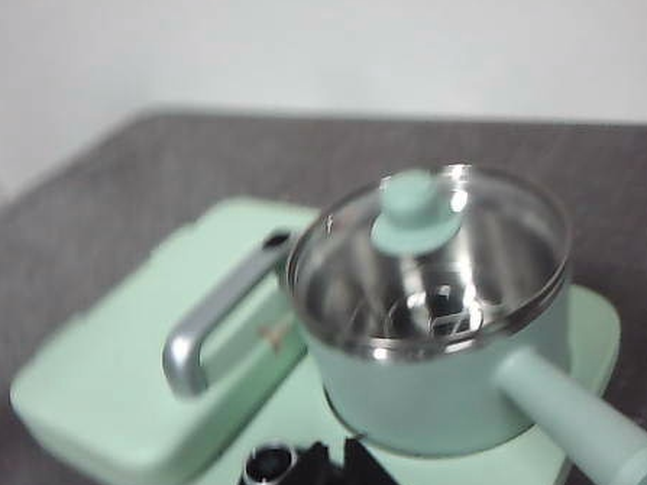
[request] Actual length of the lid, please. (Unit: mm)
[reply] 155 mm
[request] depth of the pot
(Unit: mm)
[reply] 421 mm
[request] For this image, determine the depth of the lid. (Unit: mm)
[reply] 409 mm
